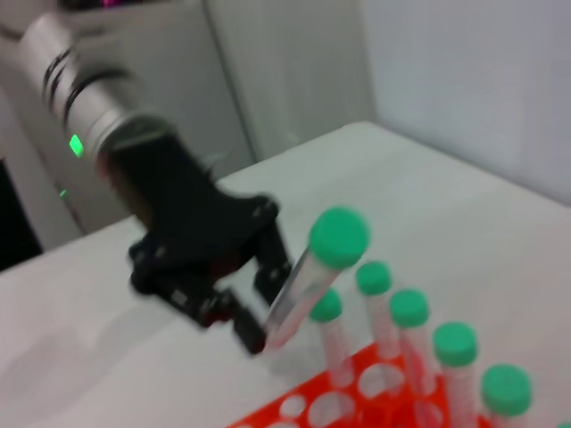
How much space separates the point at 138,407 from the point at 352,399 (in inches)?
8.77

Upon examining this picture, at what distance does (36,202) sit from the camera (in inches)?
69.71

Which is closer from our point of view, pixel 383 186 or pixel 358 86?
pixel 383 186

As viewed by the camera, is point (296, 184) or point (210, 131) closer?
point (296, 184)

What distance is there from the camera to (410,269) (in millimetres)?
537

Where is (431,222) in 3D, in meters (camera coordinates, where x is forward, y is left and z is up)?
(0.597, -0.155, -0.008)

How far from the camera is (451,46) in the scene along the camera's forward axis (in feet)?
2.104

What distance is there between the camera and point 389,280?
0.324 m

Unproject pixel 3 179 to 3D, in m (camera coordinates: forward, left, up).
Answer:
(1.280, 0.676, 0.084)

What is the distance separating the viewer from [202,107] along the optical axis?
6.317 feet

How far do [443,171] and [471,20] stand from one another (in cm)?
18.1

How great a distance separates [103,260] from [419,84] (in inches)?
18.84

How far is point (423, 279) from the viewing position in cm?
52.0

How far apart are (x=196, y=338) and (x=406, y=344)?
0.275 meters

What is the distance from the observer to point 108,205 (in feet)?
6.640

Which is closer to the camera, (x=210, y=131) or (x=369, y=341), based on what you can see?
(x=369, y=341)

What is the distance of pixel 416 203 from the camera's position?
636mm

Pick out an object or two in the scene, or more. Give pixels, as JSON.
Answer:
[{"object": "tube", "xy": [304, 281]}]
